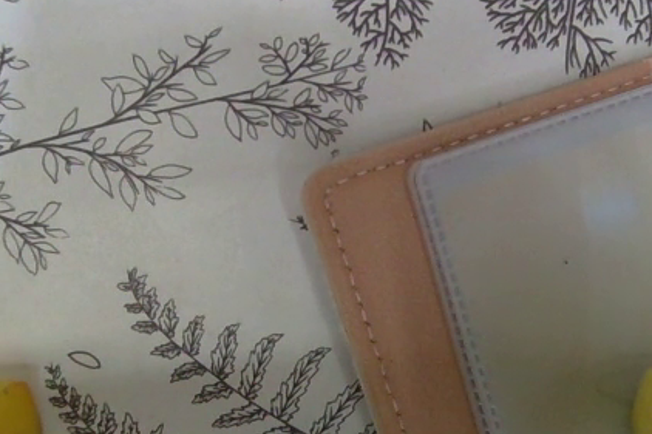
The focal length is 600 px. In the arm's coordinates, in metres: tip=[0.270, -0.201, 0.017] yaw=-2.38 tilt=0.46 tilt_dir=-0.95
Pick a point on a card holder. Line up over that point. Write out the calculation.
Card holder: pixel (430, 362)
Where the gripper would land: (333, 396)
Gap right in the image ≈ 0.016 m
Gap up in the image ≈ 0.005 m
Image right, in the arm's axes = (cos(yaw), sin(yaw)) = (cos(-2.38), sin(-2.38)) = (-0.724, -0.690)
Image up, in the arm's axes = (-sin(yaw), cos(yaw)) = (0.690, -0.724)
Move = gap right × image right + gap up × image up = 0.016 × (-0.724, -0.690) + 0.005 × (0.690, -0.724) = (-0.008, -0.015) m
Target = tip + move = (0.270, -0.201) + (-0.008, -0.015) = (0.262, -0.216) m
Length of the move = √((-0.008)² + (-0.015)²) = 0.017 m
Lined up before the move (within 0.02 m)? 0.017 < 0.02, so yes
